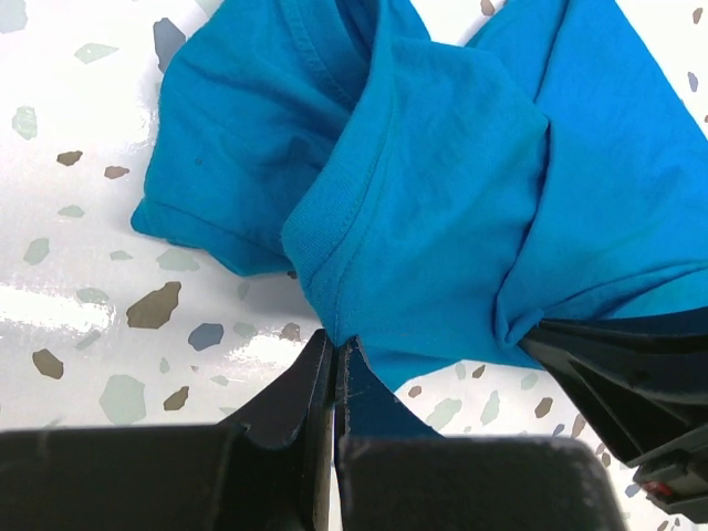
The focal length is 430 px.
Work out how far the blue t-shirt seen at (x=443, y=166) is from the camera's viewpoint. Measure in mm. Answer in a sentence. The blue t-shirt seen at (x=443, y=166) sits 197 mm from the camera.
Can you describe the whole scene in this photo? A crumpled piece of blue fabric, which looks like a garment, lies on a shiny white surface speckled with grey, green and brown chips. Dark gripper jaws reach in from the bottom edge and touch the cloth, and another black gripper-like part meets it at the right.
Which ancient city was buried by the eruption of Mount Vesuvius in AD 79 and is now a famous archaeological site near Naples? The city was Pompeii.
depth of the point at (x=502, y=104)
Measure in mm. Answer in a sentence. The distance from the camera to the point at (x=502, y=104) comes out to 208 mm.
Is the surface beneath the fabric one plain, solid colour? No, it is white with scattered chips of grey, green and brown.
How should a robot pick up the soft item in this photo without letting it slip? It should pinch a thick fold or hem firmly and lift slowly so the fabric doesn't slide out.
